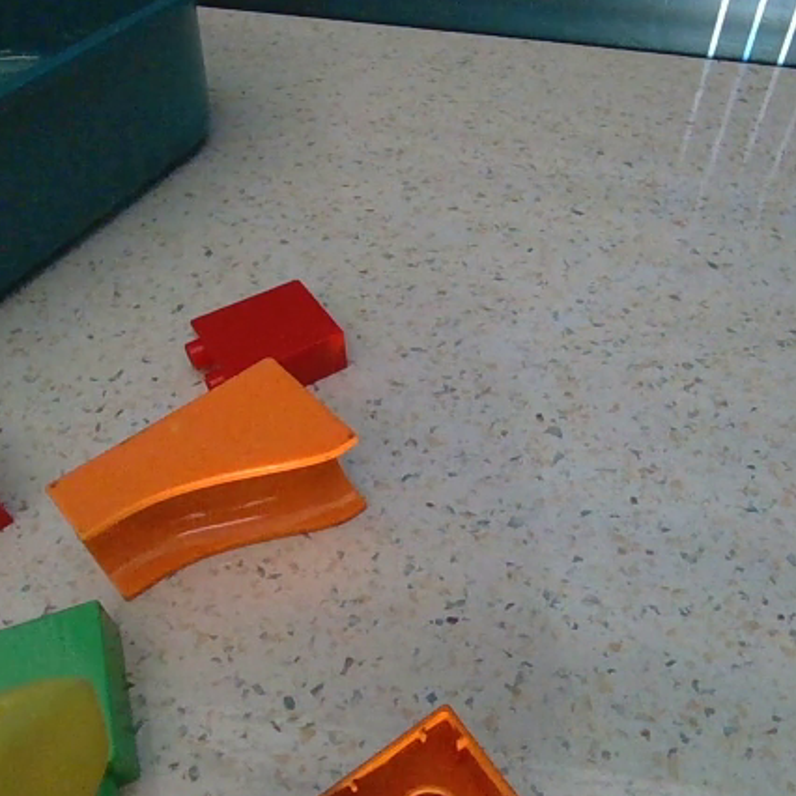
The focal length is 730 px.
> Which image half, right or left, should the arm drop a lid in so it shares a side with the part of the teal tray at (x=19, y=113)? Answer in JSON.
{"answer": "left"}
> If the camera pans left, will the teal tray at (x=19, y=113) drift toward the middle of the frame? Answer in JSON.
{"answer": "yes"}
